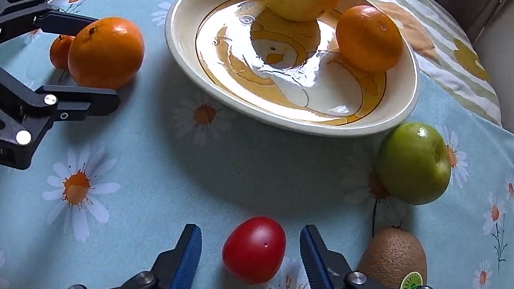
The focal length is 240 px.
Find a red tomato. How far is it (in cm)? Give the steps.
Pixel: (254, 250)
Opposite edges: (237, 278), (274, 220)
Span in pixels = sqrt((274 - 237)^2 + (278 - 220)^2) = 69 px
Real span ≈ 3.4 cm
Distance = focal length * real span / span in pixels = 240 * 3.4 / 69 = 11.8 cm
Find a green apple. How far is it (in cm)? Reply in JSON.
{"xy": [414, 162], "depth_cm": 11.1}
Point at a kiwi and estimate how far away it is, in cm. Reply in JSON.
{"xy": [394, 257], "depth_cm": 10.4}
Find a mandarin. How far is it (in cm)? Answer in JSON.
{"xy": [368, 38], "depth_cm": 14.0}
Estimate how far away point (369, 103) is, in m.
0.16
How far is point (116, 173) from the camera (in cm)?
13.7
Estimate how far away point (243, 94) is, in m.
0.15
